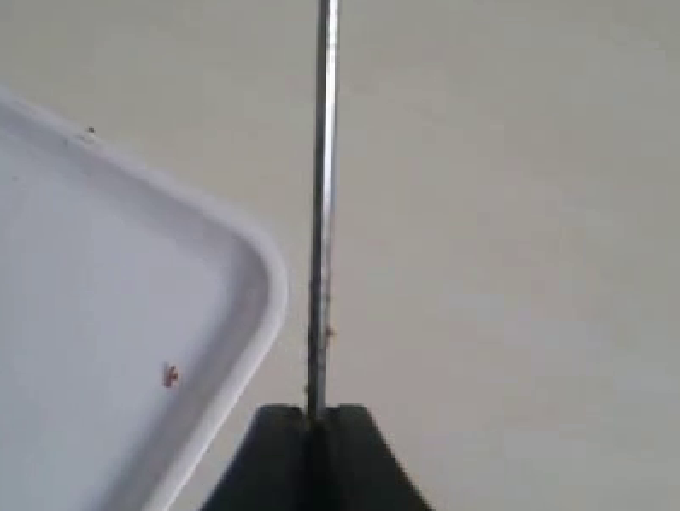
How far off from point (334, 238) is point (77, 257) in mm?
85

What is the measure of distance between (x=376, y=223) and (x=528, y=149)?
0.061 metres

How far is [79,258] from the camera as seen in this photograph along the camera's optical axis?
0.274 meters

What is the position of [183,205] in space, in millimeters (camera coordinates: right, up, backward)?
(-52, 17, -280)

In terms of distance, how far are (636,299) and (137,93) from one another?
18.5cm

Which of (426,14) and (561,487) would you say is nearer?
(561,487)

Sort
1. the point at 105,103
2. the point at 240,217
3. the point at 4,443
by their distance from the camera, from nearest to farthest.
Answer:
the point at 4,443 → the point at 240,217 → the point at 105,103

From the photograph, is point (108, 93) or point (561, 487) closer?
point (561, 487)

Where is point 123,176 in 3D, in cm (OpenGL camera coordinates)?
(-7.4, 2.7, -28.4)

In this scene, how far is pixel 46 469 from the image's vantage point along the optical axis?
248 millimetres

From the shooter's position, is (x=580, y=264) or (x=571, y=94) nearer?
(x=580, y=264)

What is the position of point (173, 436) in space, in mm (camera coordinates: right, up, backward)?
(-50, -54, -252)

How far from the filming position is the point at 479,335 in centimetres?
27.0

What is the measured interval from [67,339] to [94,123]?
3.13 inches

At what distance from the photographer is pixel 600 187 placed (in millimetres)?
292

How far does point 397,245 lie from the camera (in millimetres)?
281

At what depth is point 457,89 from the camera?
0.305 metres

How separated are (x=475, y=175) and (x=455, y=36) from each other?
5.8 cm

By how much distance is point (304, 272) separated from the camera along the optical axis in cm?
27.5

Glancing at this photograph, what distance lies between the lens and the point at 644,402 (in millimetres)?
264

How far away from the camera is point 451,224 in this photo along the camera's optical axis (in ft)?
0.934

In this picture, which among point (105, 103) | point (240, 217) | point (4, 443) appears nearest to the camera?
point (4, 443)
